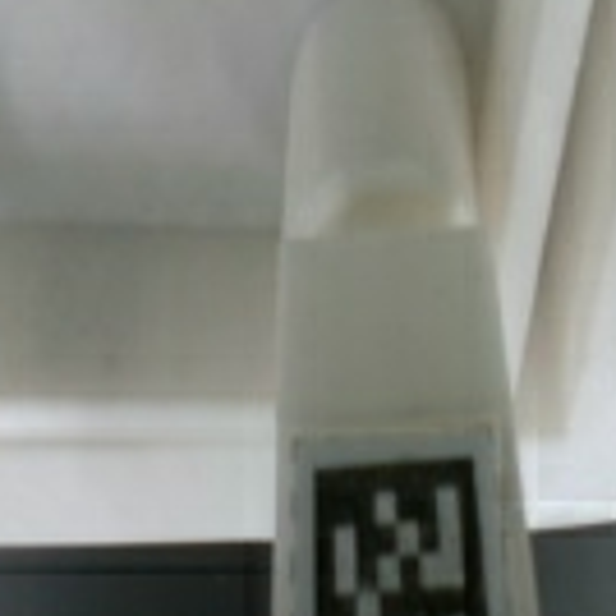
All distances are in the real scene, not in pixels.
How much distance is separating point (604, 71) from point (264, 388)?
67mm

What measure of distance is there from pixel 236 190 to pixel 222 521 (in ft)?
0.12

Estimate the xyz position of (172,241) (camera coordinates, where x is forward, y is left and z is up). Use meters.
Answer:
(0.150, 0.027, 0.007)

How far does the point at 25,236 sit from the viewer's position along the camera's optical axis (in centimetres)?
15.1

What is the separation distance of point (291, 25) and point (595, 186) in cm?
5.4

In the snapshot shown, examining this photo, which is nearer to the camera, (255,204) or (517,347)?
(517,347)

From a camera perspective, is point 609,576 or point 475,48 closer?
point 475,48

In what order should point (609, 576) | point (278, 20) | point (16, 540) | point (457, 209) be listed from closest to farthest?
point (457, 209), point (278, 20), point (16, 540), point (609, 576)

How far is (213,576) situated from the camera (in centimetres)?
21.7

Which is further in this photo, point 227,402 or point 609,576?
point 609,576

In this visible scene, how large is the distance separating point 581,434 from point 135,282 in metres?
0.09

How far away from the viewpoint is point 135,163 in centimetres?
14.4

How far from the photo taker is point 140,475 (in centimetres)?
14.1

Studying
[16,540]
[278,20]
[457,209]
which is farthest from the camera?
[16,540]

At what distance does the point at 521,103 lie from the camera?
4.22 inches

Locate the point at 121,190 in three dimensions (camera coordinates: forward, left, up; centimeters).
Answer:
(14.7, 3.7, 1.3)

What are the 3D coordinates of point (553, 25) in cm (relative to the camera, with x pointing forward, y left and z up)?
(9.9, -3.4, 2.2)

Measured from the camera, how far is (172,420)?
0.445 ft

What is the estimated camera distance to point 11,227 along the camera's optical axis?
0.15 m

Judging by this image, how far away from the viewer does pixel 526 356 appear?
127 mm

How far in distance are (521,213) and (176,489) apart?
72 millimetres

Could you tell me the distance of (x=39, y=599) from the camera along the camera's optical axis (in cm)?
22.4

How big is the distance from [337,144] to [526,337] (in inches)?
1.59
